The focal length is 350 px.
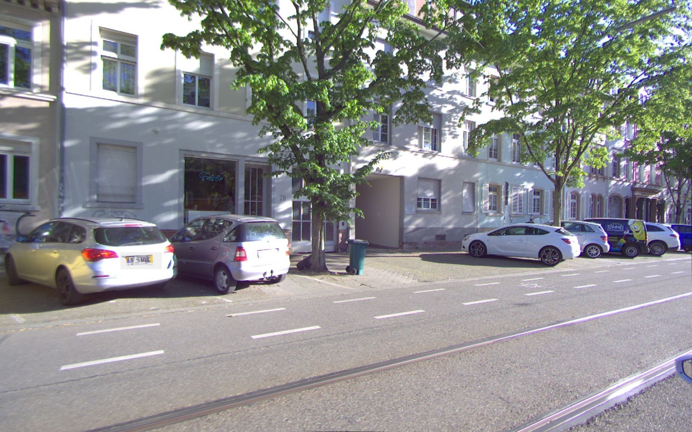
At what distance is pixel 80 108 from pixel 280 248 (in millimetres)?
8103

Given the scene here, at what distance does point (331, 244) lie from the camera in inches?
611

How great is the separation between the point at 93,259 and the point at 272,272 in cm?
363

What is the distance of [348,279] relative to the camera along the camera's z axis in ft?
28.9

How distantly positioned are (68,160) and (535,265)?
15.2 metres

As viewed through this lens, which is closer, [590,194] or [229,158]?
[229,158]

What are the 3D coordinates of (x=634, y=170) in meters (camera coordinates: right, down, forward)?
(25.06, -4.06, 31.07)

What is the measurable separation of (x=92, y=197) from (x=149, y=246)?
6132 mm

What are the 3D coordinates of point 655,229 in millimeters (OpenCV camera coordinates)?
(16124, 576, 18664)

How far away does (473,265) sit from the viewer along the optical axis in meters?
11.7

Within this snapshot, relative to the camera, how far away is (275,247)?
7971 mm

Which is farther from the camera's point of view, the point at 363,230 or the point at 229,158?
the point at 363,230

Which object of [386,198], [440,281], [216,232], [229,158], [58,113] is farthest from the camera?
[386,198]

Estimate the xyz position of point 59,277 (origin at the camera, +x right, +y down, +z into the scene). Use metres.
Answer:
(-5.03, 0.98, 6.17)

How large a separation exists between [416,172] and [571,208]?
50.0ft

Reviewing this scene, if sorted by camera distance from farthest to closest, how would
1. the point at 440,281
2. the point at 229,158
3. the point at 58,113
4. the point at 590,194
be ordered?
the point at 590,194 > the point at 229,158 > the point at 58,113 > the point at 440,281

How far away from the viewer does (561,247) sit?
12.9 metres

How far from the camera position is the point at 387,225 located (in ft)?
60.0

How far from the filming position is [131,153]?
458 inches

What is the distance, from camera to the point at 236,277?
27.6ft

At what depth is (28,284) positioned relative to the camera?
7245 mm

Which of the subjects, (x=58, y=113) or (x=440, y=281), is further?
(x=58, y=113)

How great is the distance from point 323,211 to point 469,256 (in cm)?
716
